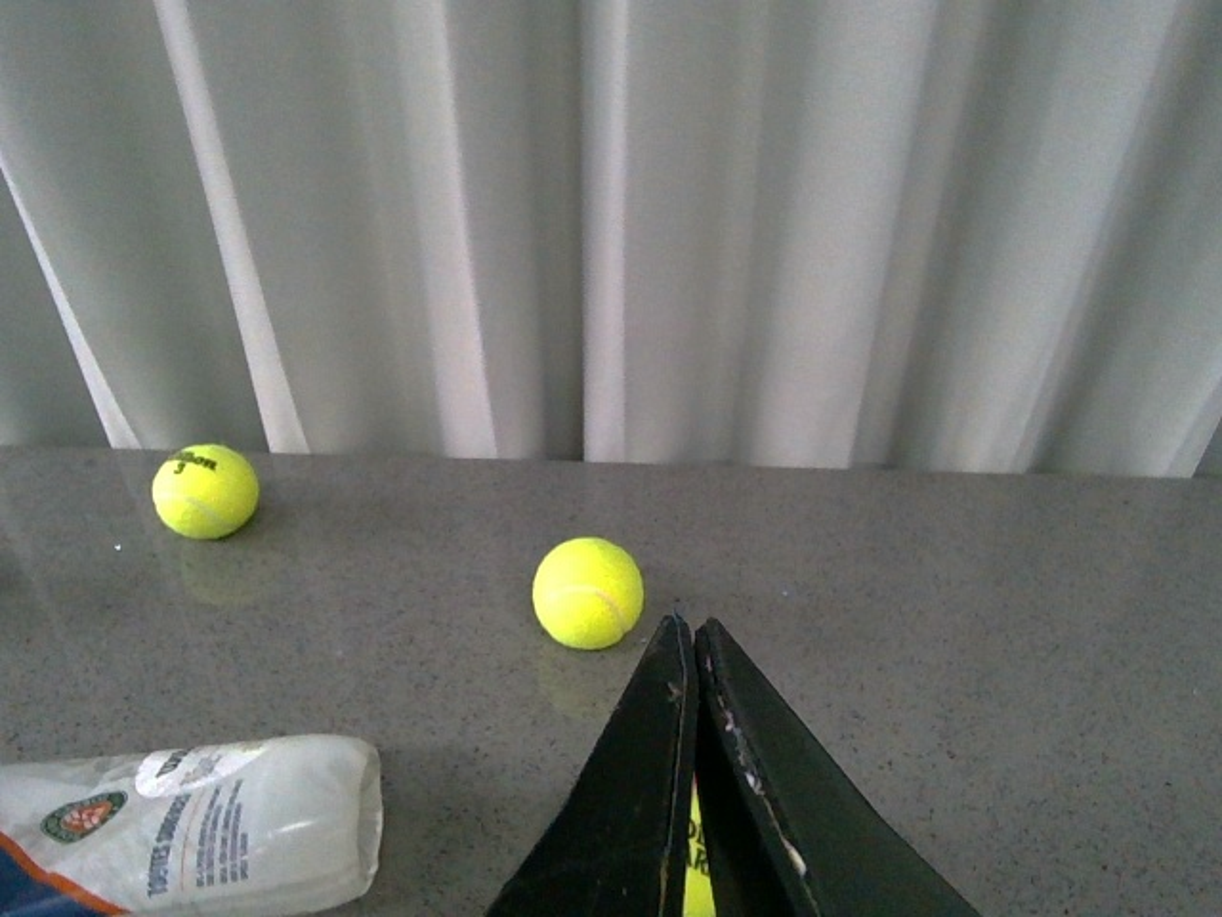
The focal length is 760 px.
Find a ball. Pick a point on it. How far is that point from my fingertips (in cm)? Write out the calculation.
Where the fingertips would meet: pixel (671, 638), depth ≈ 10.0 cm
Ball: pixel (587, 581), depth ≈ 45.0 cm
Ahead = object depth − fingertip depth = 45.0 − 10.0 = 35.0 cm
Right of the fingertips ≈ -2.2 cm
Down from the fingertips ≈ 4.5 cm
Distance = √(ahead² + right² + down²) = √(35.0² + (-2.2)² + 4.5²) = 35.4 cm
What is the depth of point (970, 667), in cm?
47.2
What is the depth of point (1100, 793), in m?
0.395
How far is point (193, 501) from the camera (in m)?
0.542
